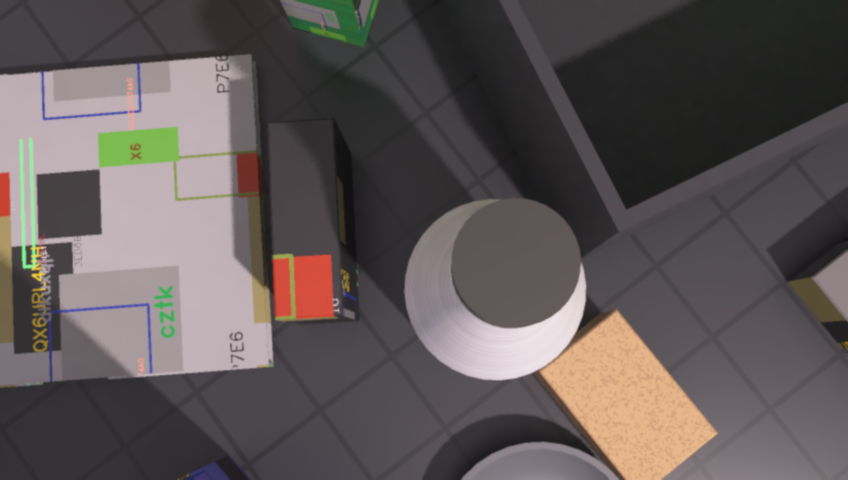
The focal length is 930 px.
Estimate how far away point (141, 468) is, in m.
0.439
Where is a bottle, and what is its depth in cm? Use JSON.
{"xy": [499, 284], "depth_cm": 21.4}
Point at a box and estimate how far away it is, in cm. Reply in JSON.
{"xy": [312, 223], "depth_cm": 37.8}
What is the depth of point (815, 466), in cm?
43.2
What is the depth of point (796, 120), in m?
0.448
